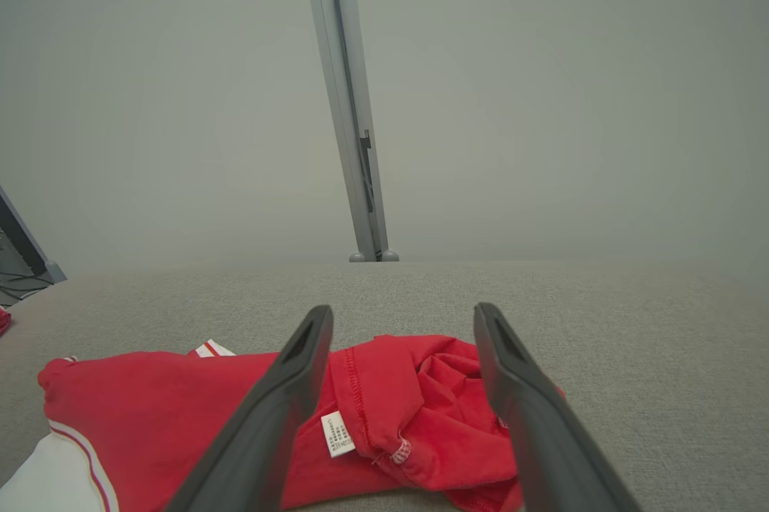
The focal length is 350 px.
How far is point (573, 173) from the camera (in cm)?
64.3
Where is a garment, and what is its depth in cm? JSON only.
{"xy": [144, 404], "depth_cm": 25.5}
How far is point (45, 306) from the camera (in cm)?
49.6
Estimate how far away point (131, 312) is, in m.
0.442
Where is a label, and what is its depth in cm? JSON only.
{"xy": [340, 443], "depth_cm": 20.0}
